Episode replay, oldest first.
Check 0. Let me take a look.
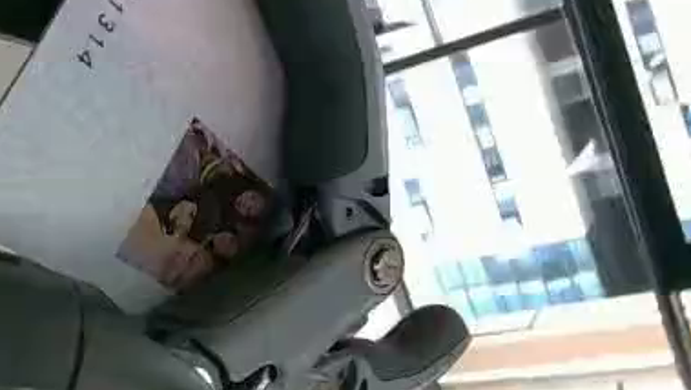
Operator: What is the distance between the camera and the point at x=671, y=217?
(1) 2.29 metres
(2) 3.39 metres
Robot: 2
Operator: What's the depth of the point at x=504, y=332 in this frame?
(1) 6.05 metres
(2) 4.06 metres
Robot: 2
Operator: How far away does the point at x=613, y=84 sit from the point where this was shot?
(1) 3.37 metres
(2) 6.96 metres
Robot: 1
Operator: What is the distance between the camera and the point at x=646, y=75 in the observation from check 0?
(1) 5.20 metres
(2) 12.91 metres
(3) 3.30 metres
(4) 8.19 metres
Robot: 3
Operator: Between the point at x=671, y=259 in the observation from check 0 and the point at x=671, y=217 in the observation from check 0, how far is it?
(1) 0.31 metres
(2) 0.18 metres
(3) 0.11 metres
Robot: 2
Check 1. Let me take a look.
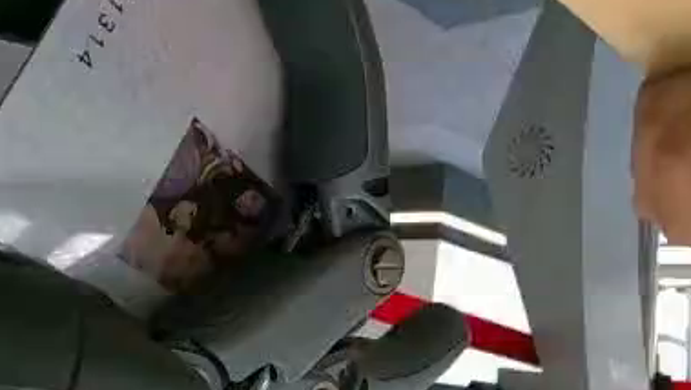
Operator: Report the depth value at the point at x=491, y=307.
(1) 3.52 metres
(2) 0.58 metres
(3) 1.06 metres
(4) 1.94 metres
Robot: 1
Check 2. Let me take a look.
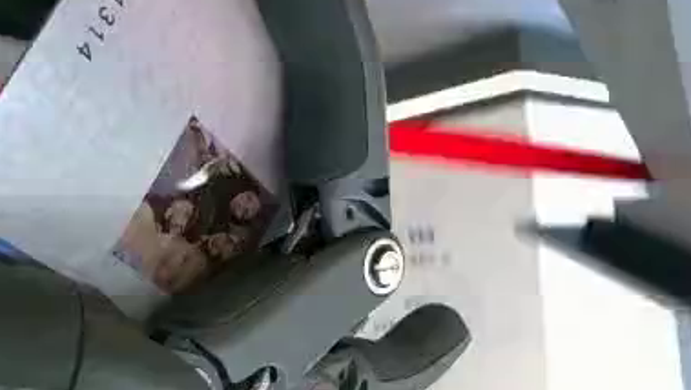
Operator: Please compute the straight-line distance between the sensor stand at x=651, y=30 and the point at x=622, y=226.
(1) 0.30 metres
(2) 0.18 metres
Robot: 1
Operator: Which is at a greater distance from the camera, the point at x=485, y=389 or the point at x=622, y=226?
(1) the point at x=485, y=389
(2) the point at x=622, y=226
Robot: 1
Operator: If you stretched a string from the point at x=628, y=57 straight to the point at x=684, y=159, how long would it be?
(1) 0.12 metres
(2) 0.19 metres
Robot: 2
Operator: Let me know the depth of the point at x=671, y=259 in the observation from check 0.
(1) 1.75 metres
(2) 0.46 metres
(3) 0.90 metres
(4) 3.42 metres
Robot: 4
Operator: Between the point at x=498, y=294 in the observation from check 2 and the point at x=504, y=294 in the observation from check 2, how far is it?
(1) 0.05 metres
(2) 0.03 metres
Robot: 2
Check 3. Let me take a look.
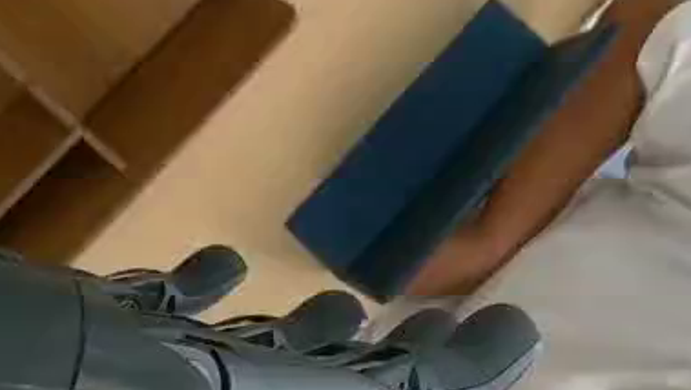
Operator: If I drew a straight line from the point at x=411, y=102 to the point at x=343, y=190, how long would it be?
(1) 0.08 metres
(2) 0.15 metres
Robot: 1
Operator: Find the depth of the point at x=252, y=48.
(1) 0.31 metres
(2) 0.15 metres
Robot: 1
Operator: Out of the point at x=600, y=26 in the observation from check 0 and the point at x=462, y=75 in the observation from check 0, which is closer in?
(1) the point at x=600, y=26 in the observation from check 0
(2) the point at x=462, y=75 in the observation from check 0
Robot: 1
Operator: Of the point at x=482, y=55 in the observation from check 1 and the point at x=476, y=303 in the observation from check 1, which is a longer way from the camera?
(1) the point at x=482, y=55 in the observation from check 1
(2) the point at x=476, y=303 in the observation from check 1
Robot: 2
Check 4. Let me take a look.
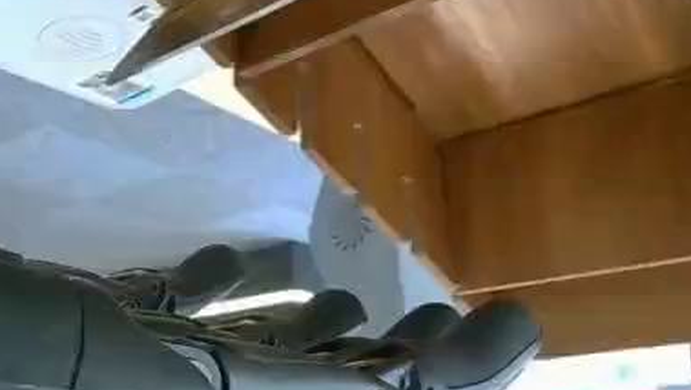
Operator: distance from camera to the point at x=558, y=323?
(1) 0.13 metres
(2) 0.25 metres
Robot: 2
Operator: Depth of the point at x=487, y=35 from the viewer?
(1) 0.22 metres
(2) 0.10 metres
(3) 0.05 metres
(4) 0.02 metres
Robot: 1
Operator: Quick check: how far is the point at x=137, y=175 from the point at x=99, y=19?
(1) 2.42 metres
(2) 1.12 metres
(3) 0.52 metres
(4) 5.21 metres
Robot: 1
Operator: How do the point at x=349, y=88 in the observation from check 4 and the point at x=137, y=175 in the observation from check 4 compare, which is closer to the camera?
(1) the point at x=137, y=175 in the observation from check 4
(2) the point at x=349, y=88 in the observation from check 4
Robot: 2
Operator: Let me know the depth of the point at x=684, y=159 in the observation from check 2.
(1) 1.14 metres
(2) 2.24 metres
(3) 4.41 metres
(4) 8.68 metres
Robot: 1
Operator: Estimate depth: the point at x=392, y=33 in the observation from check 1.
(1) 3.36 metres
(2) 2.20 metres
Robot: 2
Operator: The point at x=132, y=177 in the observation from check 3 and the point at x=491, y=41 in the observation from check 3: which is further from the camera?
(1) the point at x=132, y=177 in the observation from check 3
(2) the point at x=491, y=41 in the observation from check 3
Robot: 2
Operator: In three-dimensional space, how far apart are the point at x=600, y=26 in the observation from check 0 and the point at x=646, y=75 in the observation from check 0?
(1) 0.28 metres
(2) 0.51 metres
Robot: 1
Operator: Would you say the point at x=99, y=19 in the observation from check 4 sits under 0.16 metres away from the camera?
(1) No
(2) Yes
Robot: 1
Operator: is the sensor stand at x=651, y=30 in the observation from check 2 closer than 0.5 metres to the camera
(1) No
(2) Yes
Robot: 1
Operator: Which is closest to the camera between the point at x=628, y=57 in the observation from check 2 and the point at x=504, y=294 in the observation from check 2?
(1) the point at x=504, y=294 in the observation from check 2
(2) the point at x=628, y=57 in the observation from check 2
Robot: 2
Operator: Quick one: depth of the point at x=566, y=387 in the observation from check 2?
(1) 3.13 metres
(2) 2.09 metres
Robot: 1
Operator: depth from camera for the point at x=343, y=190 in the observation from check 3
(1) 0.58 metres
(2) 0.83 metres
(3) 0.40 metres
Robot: 1
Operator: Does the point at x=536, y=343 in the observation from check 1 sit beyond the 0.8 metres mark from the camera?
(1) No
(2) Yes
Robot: 2
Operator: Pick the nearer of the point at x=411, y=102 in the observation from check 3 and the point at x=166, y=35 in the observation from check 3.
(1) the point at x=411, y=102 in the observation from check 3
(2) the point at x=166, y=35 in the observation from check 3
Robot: 2
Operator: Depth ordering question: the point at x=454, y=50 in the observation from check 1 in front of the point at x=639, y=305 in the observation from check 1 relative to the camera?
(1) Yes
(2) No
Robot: 2
